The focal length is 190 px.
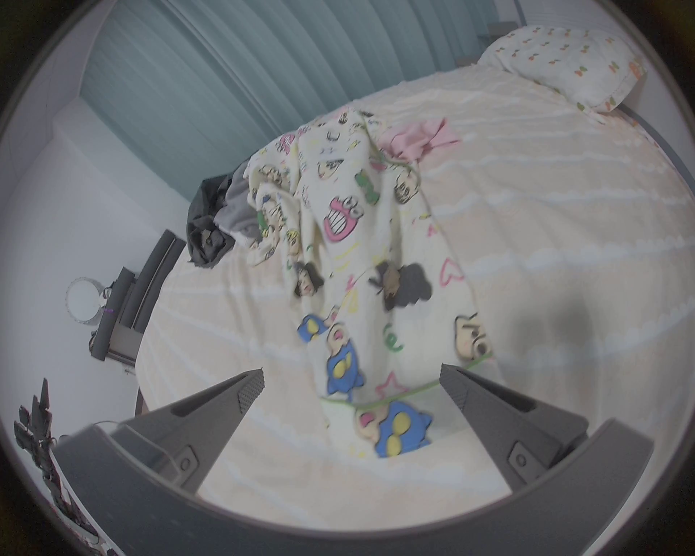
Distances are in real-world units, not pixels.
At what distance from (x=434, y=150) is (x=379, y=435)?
13.66 inches

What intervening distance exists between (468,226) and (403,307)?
9.5cm

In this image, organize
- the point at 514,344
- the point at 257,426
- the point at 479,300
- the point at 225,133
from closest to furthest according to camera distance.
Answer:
1. the point at 514,344
2. the point at 479,300
3. the point at 257,426
4. the point at 225,133

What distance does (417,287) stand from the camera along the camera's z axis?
5.60 inches

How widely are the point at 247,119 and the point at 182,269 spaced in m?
1.269

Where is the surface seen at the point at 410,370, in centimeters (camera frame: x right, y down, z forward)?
(4.3, 6.3, 11.7)

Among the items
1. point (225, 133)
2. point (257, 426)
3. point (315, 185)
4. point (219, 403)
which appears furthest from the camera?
point (225, 133)

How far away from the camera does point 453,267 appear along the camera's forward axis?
13.4cm

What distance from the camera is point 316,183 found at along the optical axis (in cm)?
22.0

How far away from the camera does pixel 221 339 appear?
25.2 cm

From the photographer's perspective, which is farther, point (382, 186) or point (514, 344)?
point (382, 186)

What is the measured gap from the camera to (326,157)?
0.248m

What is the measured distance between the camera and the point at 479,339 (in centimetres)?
10.5

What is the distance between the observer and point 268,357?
0.620 ft

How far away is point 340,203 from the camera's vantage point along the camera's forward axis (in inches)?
6.81

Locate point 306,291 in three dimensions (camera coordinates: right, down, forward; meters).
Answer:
(-0.041, 0.013, 0.186)

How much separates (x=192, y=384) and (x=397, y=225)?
1.311ft

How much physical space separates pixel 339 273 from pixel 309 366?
8.9 cm

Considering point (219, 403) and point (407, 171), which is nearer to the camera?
point (219, 403)

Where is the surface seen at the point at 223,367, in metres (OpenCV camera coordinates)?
(-0.177, 0.128, 0.222)

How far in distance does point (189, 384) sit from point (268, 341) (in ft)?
0.727

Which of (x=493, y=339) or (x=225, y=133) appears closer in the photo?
(x=493, y=339)

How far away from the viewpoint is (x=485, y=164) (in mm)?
180
